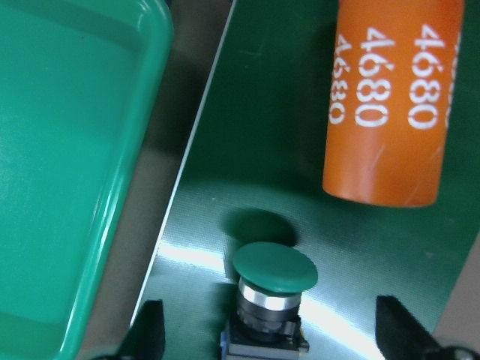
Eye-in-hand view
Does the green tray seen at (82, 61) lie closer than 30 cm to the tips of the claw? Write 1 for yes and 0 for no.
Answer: 1
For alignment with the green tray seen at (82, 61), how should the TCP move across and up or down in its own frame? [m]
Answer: 0.110 m to the left, then 0.124 m up
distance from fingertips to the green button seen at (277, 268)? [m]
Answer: 0.023 m
